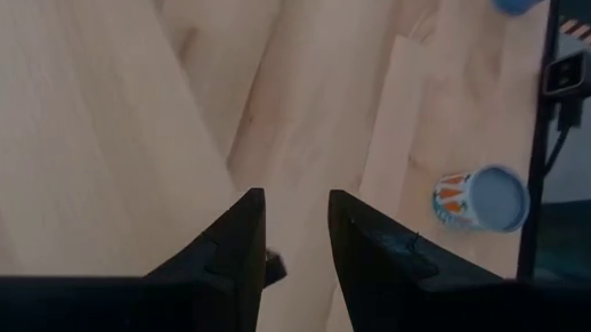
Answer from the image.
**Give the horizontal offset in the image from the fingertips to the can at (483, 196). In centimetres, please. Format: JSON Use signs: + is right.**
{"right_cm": 19.8}

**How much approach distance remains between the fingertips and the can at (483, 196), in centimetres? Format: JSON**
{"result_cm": 22.3}

